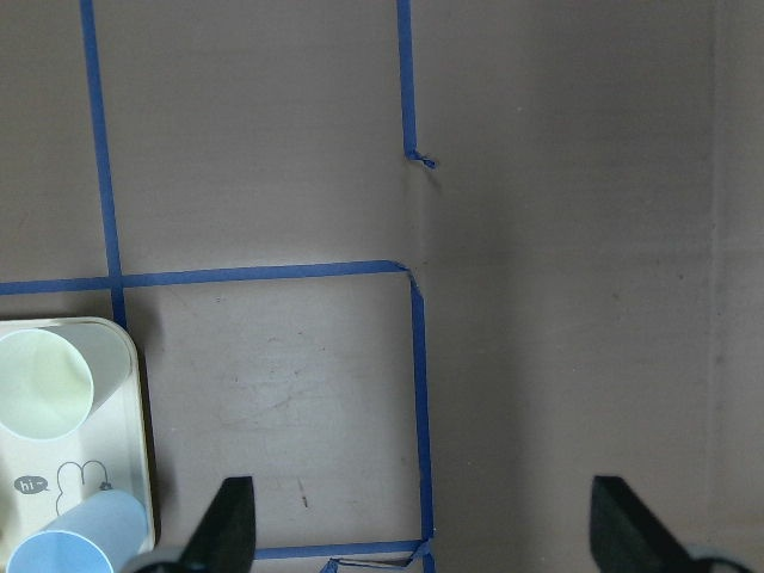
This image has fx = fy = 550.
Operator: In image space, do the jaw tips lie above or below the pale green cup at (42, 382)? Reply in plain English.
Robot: The jaw tips appear below the pale green cup at (42, 382) in the frame.
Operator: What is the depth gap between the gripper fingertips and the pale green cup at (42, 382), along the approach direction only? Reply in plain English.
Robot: Close to 26.8 cm.
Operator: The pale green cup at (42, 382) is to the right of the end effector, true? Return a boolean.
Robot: false
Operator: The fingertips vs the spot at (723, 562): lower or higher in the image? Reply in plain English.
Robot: The fingertips are higher in the image.
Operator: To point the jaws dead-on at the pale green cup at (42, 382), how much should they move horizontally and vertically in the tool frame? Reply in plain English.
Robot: The gripper should go 28.4 cm to the left and 4.7 cm down.
